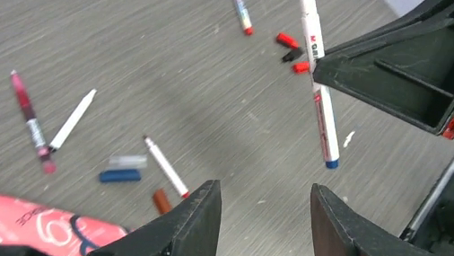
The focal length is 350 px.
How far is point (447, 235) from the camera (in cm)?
51.5
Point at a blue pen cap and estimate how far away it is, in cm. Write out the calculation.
Location: (109, 176)
Edges: (99, 176), (140, 174)
Size in pixels = sqrt((140 - 99)**2 + (176 - 174)**2) = 41 px
Real size ~ 4.2 cm
Distance from the camera = focal length * real size / size in pixels = 350 * 4.2 / 41 = 35.9 cm
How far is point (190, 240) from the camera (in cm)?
9.0
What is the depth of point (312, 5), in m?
0.19
